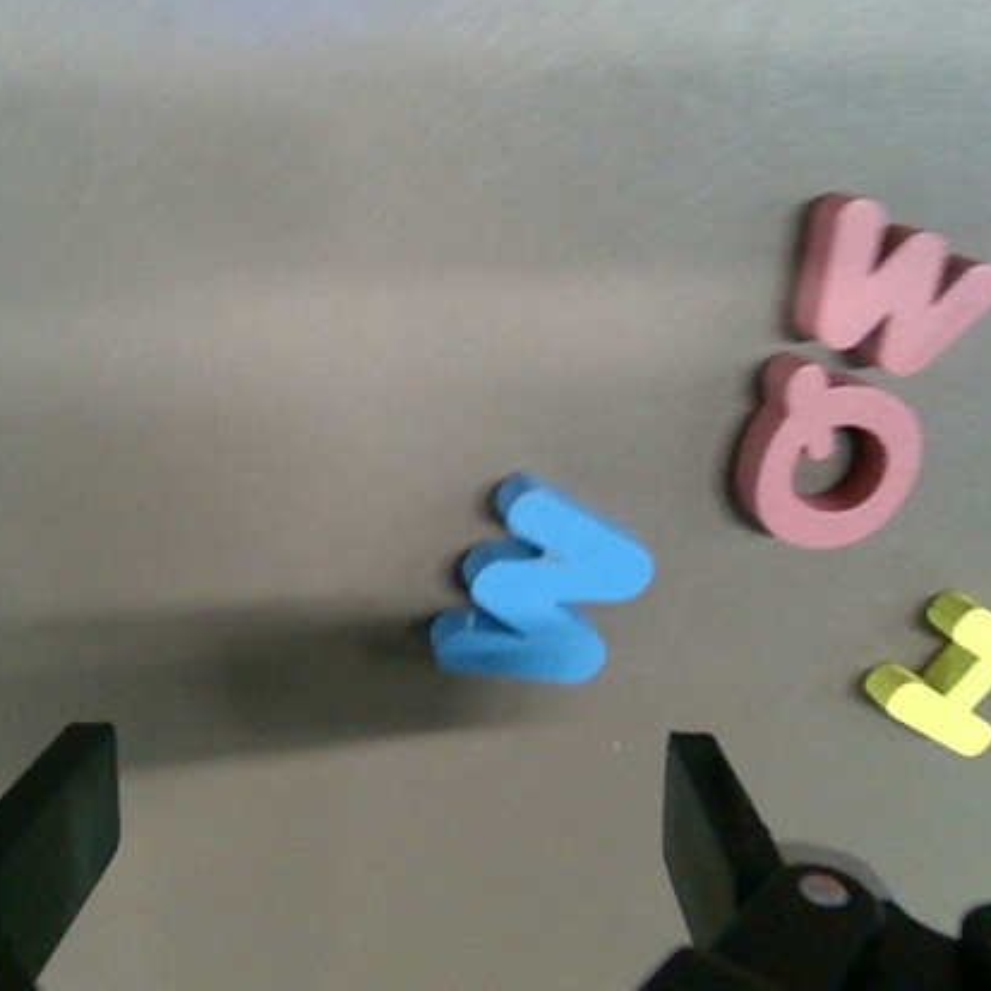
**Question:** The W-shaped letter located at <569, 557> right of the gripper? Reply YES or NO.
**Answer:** YES

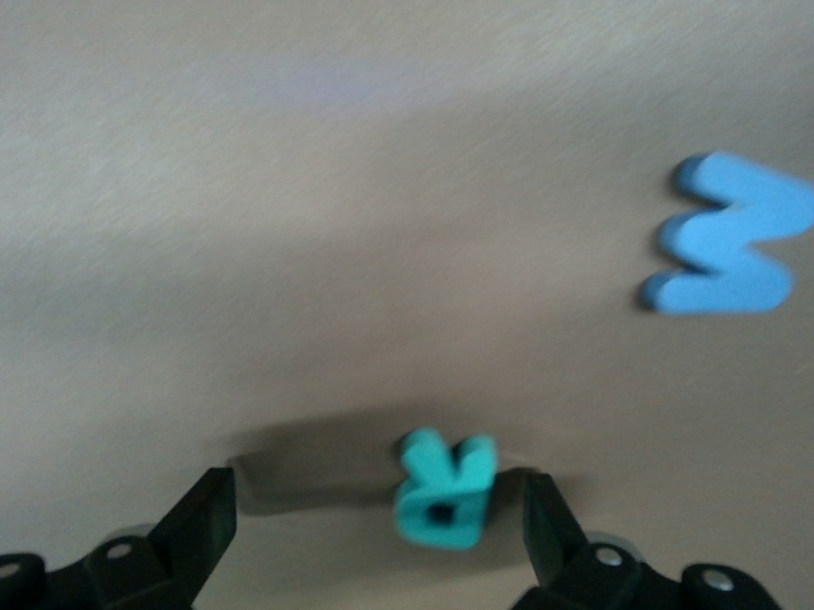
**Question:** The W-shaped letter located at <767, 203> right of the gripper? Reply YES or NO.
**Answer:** YES

